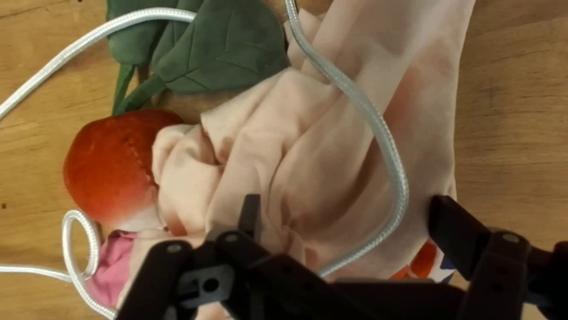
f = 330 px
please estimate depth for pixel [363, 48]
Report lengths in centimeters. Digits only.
17.4
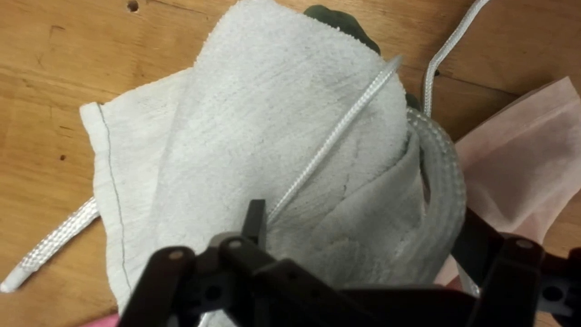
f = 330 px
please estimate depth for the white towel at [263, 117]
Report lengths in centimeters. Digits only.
17.5
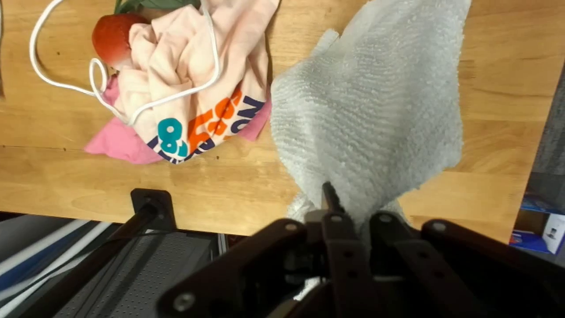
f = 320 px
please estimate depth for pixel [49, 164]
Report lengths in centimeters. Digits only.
60.7
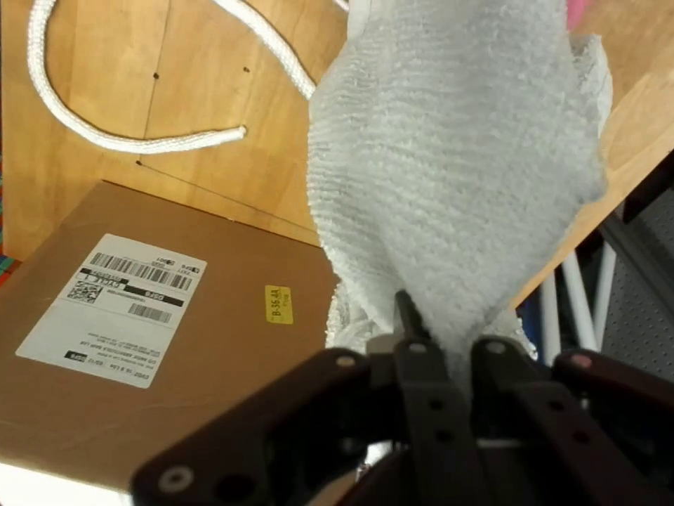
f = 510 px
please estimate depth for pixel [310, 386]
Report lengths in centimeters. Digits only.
11.0
